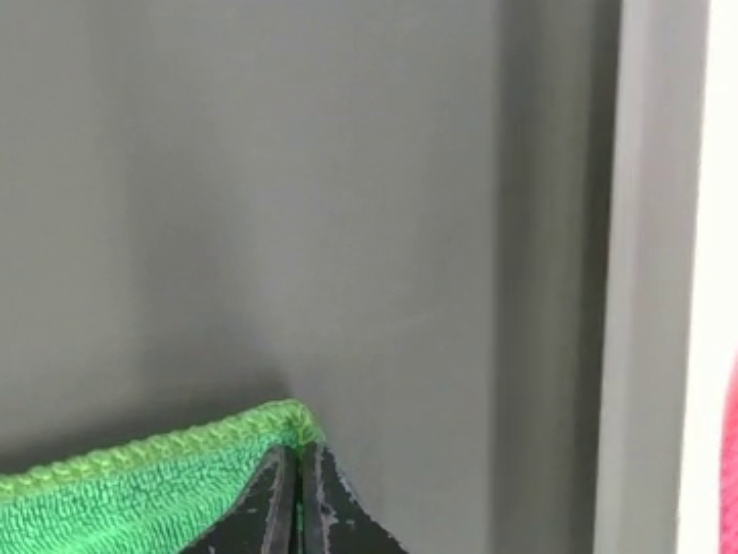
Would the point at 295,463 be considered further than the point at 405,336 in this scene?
No

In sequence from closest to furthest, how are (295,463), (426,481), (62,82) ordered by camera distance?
(295,463) → (62,82) → (426,481)

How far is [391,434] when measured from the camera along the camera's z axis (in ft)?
0.55

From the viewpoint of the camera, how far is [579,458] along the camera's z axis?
177mm

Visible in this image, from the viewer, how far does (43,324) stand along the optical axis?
0.15 metres

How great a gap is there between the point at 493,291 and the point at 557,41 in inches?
2.00

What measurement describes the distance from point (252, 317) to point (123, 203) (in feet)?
0.11

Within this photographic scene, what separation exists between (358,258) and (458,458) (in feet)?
0.16

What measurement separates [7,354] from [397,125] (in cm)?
8.9

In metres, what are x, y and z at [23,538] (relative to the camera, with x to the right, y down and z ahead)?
(-0.068, 0.052, 0.150)

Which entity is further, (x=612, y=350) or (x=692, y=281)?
(x=612, y=350)

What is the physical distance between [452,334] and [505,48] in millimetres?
58

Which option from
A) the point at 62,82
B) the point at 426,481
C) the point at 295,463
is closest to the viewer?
the point at 295,463

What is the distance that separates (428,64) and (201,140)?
0.153ft

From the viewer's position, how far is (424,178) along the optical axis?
0.536ft

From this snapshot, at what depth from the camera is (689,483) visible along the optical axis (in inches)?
5.60

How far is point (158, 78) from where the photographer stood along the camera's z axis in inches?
6.00

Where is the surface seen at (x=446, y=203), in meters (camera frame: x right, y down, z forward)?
(0.015, -0.014, 0.165)

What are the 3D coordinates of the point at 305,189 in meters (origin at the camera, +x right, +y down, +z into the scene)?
(-0.013, -0.017, 0.159)

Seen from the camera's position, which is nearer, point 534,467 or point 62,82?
point 62,82

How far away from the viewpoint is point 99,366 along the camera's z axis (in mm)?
156

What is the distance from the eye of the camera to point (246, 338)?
0.16 meters

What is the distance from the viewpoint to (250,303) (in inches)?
6.29
